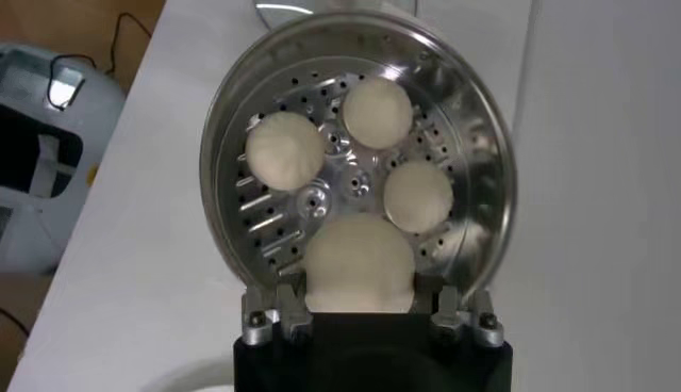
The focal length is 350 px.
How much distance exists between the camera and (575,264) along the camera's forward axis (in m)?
0.610

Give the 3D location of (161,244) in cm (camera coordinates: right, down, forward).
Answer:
(-23.9, 6.1, 45.2)

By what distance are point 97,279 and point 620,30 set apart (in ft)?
3.246

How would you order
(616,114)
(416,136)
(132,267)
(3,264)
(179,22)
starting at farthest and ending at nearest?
1. (3,264)
2. (616,114)
3. (179,22)
4. (132,267)
5. (416,136)

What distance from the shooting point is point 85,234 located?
0.432 meters

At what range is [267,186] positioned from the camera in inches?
13.85

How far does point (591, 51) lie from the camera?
65.6 centimetres

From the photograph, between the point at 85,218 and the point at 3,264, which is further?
the point at 3,264

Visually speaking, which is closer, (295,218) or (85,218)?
(295,218)

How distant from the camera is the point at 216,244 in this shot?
267mm

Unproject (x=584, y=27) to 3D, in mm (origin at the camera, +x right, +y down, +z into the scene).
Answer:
(459, -325, 659)

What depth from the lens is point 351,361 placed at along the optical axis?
0.440ft

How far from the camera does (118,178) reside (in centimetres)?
45.0

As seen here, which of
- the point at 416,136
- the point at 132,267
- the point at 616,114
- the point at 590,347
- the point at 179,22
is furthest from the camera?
the point at 616,114

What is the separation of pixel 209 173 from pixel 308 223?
0.115 meters

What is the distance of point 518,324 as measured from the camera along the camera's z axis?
0.557 m

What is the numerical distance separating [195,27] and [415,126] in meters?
0.355

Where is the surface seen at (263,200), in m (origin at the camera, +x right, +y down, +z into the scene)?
(-0.081, 0.003, 0.347)

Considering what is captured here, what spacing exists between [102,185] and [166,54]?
20.0 centimetres

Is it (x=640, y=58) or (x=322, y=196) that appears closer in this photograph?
(x=322, y=196)

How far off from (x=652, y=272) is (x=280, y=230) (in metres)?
0.714

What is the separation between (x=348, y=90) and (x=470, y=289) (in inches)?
9.55

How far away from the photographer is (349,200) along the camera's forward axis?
1.220 feet
